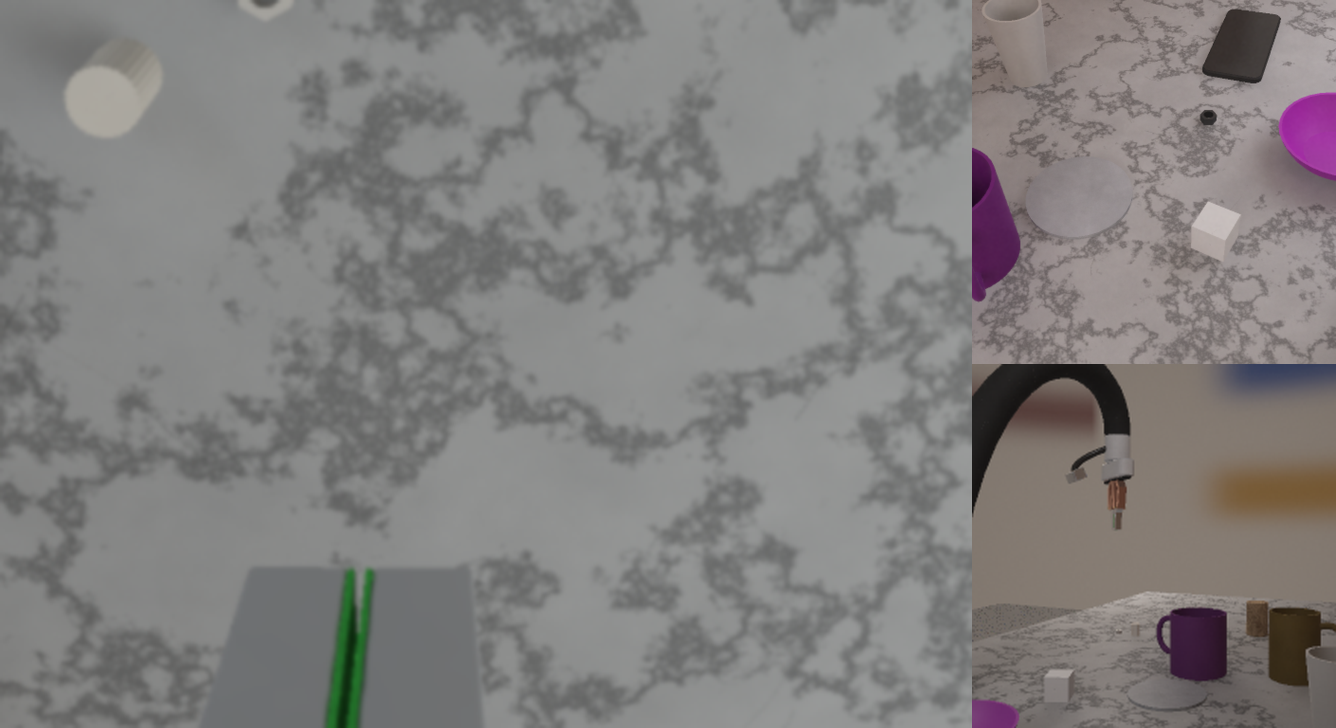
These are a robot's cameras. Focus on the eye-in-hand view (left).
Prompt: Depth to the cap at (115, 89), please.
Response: About 309 mm.

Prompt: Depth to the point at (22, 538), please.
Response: About 401 mm.

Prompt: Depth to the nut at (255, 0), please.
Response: About 322 mm.

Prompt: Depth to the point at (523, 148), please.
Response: About 344 mm.

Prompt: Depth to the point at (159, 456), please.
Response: About 388 mm.

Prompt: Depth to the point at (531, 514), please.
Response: About 398 mm.

